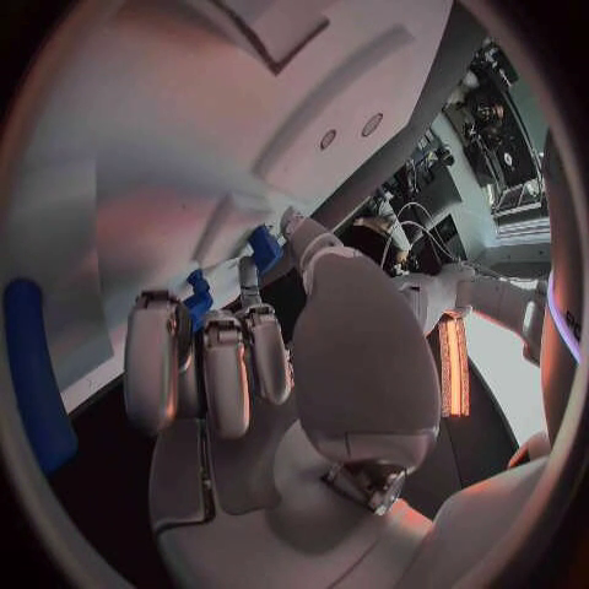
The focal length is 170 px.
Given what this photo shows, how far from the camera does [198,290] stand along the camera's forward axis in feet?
0.405

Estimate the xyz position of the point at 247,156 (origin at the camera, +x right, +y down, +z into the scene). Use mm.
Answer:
(-21, -54, 69)

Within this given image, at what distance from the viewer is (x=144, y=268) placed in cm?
7.0

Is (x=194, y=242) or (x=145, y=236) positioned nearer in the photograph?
(x=145, y=236)

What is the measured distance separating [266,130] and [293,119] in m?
0.015

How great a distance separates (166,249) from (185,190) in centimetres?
3.4

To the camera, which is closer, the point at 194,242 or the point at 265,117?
the point at 265,117

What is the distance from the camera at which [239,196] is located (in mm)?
89

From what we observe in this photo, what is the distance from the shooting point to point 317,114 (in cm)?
6.6

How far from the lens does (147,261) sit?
70mm

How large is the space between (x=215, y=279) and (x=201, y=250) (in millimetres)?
73

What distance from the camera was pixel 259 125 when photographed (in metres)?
0.058

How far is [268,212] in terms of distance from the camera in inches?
4.93

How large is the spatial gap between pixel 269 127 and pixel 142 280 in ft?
0.320

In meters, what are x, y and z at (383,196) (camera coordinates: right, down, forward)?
(0.686, -0.573, 1.026)

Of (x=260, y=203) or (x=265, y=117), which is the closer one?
(x=265, y=117)

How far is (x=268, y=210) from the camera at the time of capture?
12.3 cm

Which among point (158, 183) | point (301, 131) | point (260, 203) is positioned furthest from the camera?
point (260, 203)

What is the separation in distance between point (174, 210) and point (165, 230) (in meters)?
0.011

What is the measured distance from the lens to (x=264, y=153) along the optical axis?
0.075 m

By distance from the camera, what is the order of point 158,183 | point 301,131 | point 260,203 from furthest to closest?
point 260,203 > point 301,131 > point 158,183

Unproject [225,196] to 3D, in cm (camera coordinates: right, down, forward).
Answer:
(-3.7, -4.4, 8.3)
